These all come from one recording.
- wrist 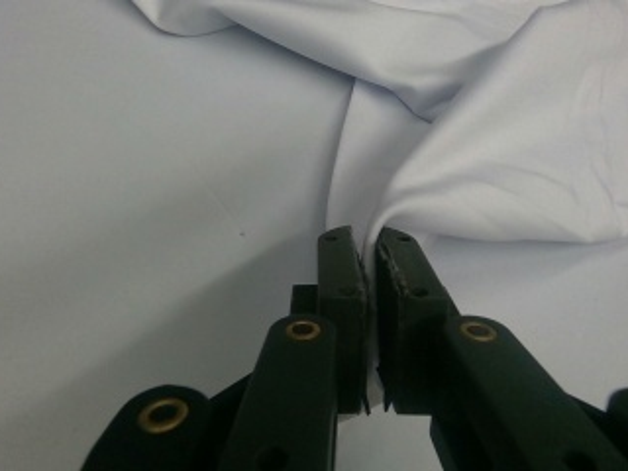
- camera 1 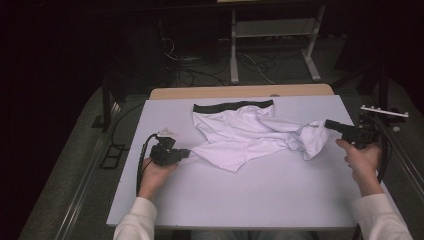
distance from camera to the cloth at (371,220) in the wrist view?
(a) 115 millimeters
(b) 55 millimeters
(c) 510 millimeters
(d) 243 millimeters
a
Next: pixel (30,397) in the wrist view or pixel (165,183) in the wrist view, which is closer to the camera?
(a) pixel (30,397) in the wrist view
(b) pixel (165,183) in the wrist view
a
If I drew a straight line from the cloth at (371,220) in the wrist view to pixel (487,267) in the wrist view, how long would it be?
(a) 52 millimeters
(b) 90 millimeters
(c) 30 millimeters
a
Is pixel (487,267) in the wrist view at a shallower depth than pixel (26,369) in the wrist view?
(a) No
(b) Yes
a
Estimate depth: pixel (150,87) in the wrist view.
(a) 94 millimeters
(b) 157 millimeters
b
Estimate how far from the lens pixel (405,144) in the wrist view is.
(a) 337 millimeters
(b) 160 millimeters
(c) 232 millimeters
b
